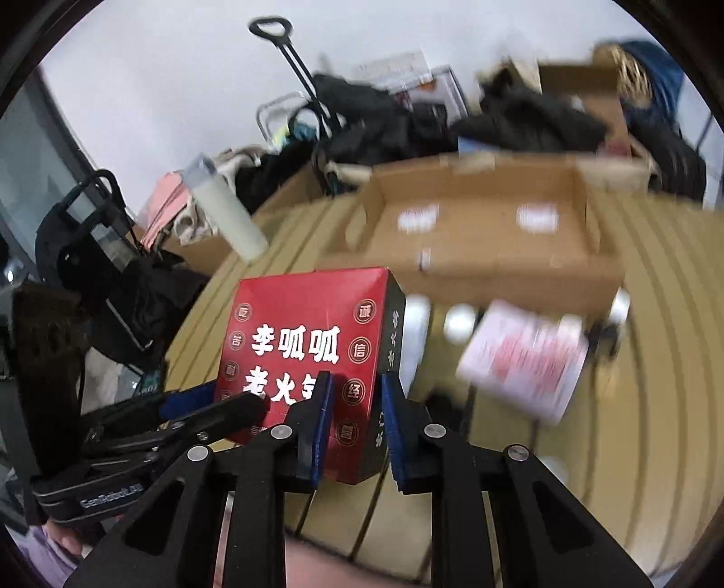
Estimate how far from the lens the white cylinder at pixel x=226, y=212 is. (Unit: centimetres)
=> 42.6
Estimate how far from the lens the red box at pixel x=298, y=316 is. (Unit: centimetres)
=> 14.9
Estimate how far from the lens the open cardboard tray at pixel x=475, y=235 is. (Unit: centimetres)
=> 32.5
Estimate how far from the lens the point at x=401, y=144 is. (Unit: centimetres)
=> 48.9
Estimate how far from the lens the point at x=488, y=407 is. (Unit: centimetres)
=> 20.4
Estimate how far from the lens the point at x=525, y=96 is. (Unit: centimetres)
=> 28.4
